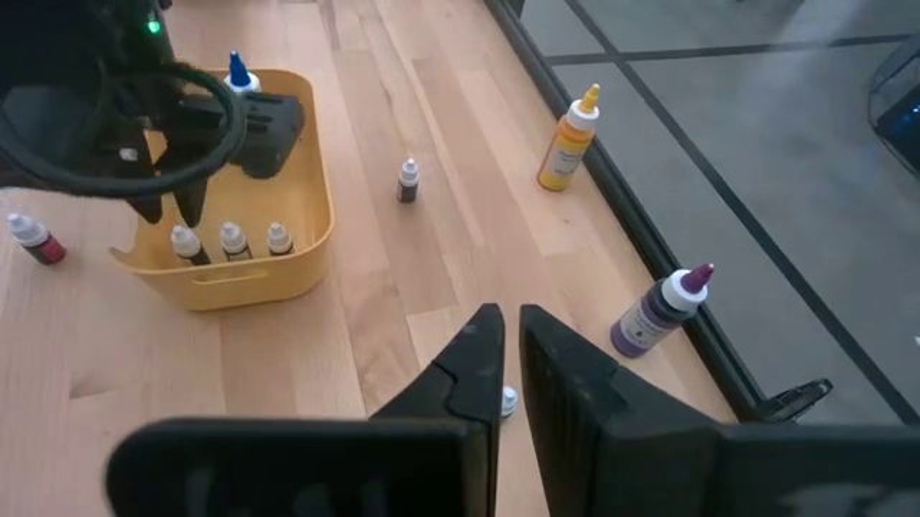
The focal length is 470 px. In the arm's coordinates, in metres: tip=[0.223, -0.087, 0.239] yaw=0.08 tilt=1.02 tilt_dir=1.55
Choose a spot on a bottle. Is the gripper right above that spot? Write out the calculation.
Bottle: pixel (572, 137)
Going straight down, the gripper lands at: (410, 514)
Offset right in the image ≈ 0.124 m
Offset up in the image ≈ 0.305 m
Image right, in the arm's axes = (cos(yaw), sin(yaw)) = (cos(0.08), sin(0.08)) = (0.997, 0.080)
Image up, in the arm's axes = (-sin(yaw), cos(yaw)) = (-0.080, 0.997)
Move = offset right × image right + offset up × image up = 0.124 × (0.997, 0.080) + 0.305 × (-0.080, 0.997) = (0.099, 0.314) m
Target = tip + move = (0.223, -0.087) + (0.099, 0.314) = (0.322, 0.227) m
Length of the move = √(0.099² + 0.314²) = 0.329 m
Lined up (within 0.02 m)? 0.329 ≥ 0.02, so no
